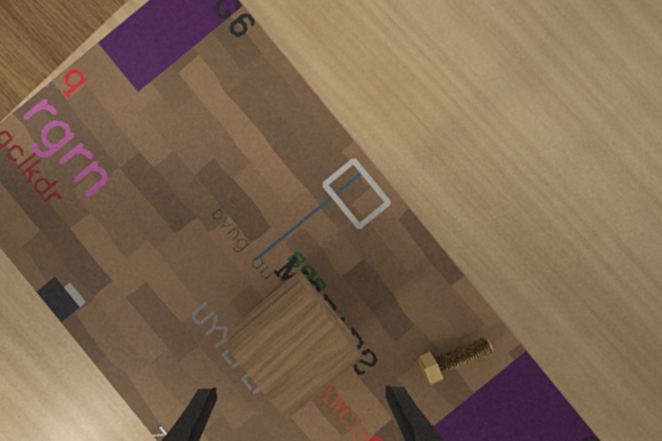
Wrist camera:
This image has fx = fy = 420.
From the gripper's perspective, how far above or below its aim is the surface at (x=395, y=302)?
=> 0.010 metres up
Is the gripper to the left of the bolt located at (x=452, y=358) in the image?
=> yes
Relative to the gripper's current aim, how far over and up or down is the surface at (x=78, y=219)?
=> 0.134 metres to the left and 0.059 metres up
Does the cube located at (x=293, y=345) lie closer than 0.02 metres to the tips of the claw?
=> no
